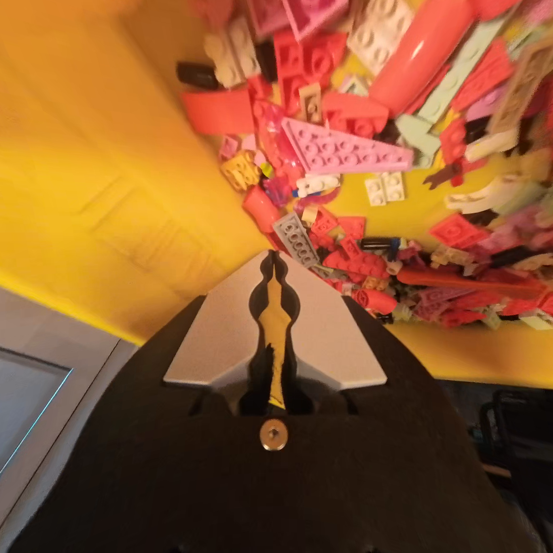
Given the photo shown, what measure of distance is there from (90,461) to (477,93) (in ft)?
0.50

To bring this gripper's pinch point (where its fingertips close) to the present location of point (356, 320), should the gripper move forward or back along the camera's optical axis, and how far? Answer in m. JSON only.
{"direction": "back", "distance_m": 0.068}

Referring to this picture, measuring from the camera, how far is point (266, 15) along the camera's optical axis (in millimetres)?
79

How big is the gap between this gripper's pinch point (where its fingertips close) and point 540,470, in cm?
169.1

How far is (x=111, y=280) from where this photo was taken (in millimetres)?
84

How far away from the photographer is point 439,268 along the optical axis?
0.488ft

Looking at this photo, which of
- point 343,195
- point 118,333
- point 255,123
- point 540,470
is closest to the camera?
point 118,333

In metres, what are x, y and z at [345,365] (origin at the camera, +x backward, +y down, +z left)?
(-0.069, 0.026, -0.020)

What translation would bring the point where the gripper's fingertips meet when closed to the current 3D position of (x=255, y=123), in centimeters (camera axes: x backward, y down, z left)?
(4.6, -5.5, 1.0)

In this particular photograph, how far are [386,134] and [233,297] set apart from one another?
93 millimetres

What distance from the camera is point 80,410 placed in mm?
1870

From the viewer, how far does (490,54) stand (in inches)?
2.90

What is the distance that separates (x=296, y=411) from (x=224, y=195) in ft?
0.44

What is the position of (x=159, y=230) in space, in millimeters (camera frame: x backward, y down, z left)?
(-100, -20, 50)

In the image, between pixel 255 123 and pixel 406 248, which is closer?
pixel 255 123

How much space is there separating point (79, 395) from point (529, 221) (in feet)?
8.84

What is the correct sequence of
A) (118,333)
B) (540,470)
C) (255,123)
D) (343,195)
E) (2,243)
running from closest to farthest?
(2,243)
(118,333)
(255,123)
(343,195)
(540,470)

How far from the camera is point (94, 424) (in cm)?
5.5

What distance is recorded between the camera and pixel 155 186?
0.327 feet

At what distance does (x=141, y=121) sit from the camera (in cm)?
9.7

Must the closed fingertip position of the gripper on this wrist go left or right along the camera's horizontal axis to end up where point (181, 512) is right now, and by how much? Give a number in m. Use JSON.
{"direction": "left", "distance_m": 0.017}

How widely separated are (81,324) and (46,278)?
2514mm

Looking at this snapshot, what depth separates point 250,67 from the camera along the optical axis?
0.295 feet

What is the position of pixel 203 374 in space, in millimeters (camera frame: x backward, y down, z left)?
(-66, 28, 21)

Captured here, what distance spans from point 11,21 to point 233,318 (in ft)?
0.33

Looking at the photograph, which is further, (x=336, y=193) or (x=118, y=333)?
(x=336, y=193)

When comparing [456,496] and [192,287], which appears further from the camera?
[192,287]
